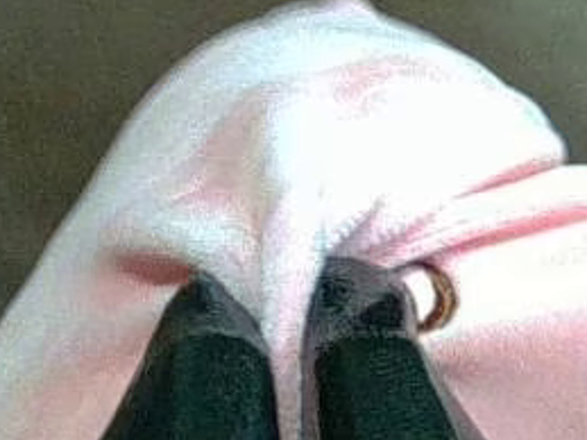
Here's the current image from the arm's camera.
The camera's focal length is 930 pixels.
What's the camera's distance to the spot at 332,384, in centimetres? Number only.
8
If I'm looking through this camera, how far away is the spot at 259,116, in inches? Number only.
5
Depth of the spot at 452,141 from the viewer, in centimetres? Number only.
12
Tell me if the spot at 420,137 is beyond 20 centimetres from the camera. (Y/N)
N
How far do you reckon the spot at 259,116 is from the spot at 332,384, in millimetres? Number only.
50
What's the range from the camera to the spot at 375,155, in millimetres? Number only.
109
